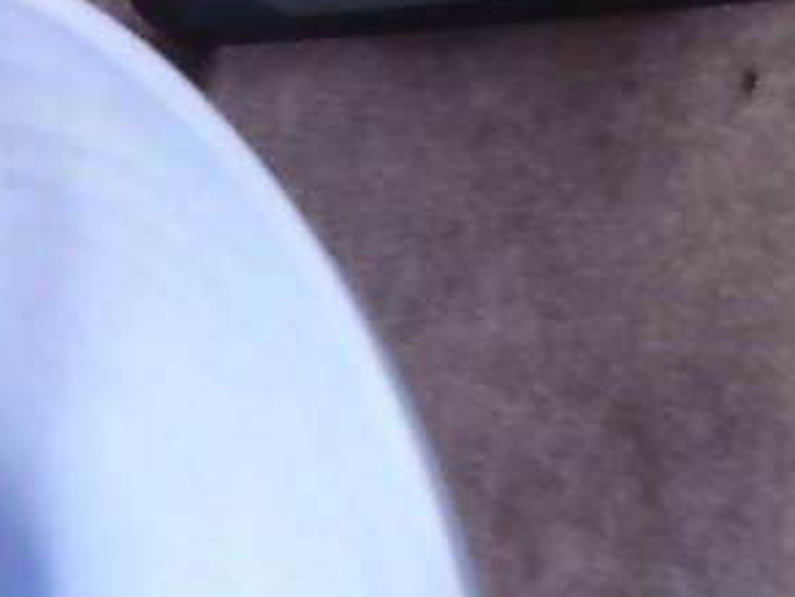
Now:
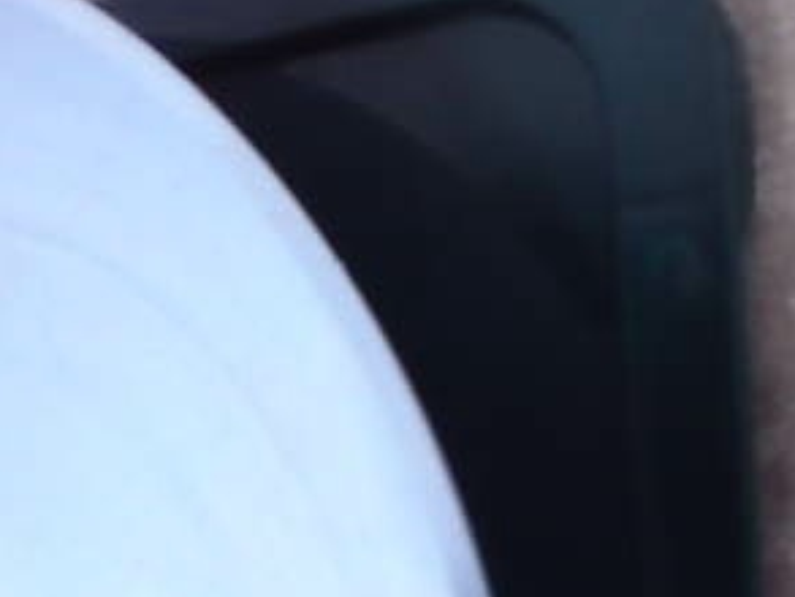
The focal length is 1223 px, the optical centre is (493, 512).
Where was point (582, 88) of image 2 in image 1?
out of view
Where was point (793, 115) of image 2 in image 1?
out of view
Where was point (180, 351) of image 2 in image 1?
out of view
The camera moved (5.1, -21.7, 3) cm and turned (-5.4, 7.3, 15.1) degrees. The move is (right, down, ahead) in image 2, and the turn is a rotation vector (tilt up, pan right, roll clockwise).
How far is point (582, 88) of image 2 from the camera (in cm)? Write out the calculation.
Match in image 1: out of view, so can't triangulate
Depth by eye ≈ 12.6 cm
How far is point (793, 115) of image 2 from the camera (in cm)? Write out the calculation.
Match in image 1: out of view, so can't triangulate
Depth by eye ≈ 12.2 cm
